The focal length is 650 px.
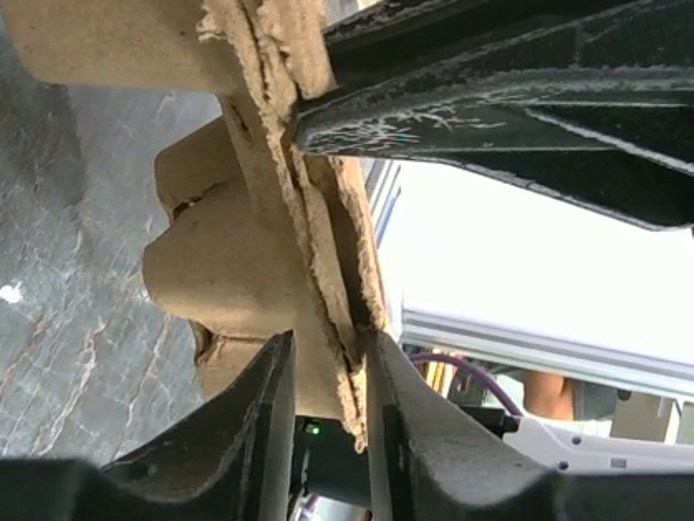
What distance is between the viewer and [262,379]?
113mm

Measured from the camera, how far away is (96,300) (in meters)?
0.210

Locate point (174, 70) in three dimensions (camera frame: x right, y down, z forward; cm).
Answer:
(-2.9, -3.3, 11.0)

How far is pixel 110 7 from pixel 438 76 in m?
0.055

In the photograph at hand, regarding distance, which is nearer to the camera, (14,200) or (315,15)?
(315,15)

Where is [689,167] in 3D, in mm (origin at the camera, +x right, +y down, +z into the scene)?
(56, -15, 107)

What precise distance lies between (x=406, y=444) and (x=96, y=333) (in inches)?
6.16

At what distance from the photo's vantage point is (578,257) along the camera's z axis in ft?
2.257

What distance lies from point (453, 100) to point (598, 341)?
75.3 centimetres

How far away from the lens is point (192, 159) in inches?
6.38

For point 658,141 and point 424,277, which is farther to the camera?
point 424,277

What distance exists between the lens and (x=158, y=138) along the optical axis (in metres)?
0.230

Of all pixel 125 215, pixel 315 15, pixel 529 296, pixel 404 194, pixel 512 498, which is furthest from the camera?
pixel 529 296

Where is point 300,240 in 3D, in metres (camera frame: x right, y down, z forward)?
(-0.009, -0.004, 0.130)

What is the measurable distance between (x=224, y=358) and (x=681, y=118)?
0.400 ft

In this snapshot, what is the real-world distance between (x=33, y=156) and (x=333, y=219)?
0.301ft

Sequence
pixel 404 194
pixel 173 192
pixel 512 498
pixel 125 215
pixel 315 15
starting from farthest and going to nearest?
pixel 404 194
pixel 125 215
pixel 173 192
pixel 315 15
pixel 512 498

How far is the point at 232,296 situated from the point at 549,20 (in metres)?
0.092

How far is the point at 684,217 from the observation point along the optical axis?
129mm

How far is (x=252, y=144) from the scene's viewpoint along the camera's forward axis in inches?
5.09

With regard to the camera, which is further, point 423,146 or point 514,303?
point 514,303

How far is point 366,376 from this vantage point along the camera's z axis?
0.476 ft

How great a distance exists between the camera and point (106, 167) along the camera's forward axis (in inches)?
8.02
